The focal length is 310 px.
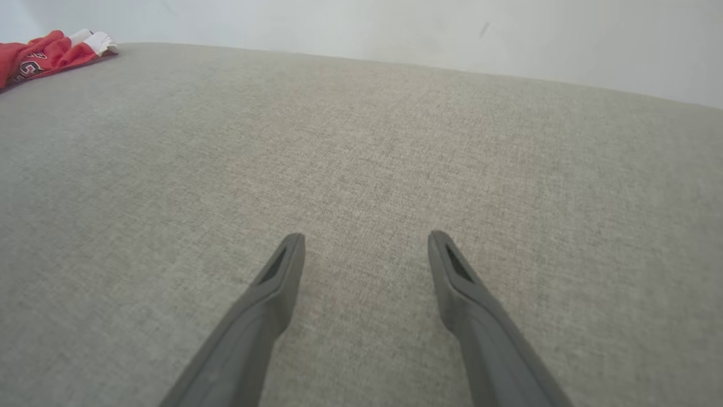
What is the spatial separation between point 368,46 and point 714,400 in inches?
19.55

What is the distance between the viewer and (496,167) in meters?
0.143

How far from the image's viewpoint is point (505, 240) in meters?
0.110

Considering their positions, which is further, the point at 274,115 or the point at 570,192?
the point at 274,115

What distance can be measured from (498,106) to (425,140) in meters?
0.064

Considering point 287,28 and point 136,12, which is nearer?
point 287,28

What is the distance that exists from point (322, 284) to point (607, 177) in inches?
5.24

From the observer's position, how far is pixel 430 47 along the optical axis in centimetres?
43.1

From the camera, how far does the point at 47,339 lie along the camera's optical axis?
10.1cm

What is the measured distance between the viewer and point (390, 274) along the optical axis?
10.4cm

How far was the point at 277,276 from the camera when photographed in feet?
0.287

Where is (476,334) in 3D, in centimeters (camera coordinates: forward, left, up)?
(6.9, -2.7, -3.1)

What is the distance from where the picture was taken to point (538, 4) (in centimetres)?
35.0

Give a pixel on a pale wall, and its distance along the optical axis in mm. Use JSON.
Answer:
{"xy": [415, 20], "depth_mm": 422}

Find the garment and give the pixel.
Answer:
[10,61]

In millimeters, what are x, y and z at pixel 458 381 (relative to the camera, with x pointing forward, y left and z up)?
(77, -26, -47)

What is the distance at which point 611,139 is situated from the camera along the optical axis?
15.8cm

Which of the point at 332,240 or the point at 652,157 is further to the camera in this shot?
the point at 652,157

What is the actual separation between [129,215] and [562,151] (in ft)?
0.674
